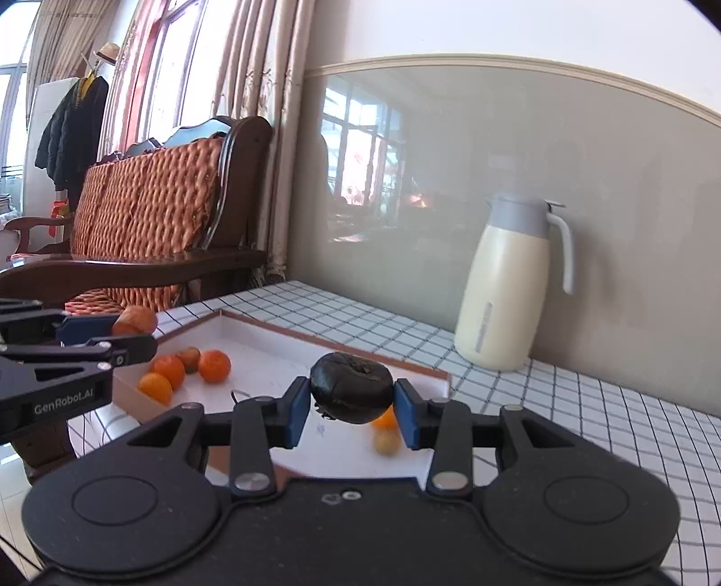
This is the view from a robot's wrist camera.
What's the distance to the surface at (128,123) from the camera position? Say it as you would aloud.
Answer:
One thousand four hundred fifty millimetres
How far is the surface at (394,220) from me, looking through this camera? Say it as you would aloud.
Answer:
Seven hundred two millimetres
Where along the depth axis is the surface at (510,87), counting from the camera? Say it as you would aloud.
Answer:
Four hundred ninety-seven millimetres
Distance between the surface at (510,87) and the surface at (115,299) please
Say it as you would aloud.
Answer:
One thousand three hundred six millimetres
Say whether the surface at (115,299) sits closer to the lens than the surface at (276,212) does.
Answer:
No
Which is closer to where the photo was taken from, the surface at (620,263) or the surface at (500,425)?
Answer:
The surface at (500,425)
Length of the straight line joining the surface at (394,220) and the surface at (620,263)? Say it as you would aloud.
Answer:
Four hundred seventy-four millimetres
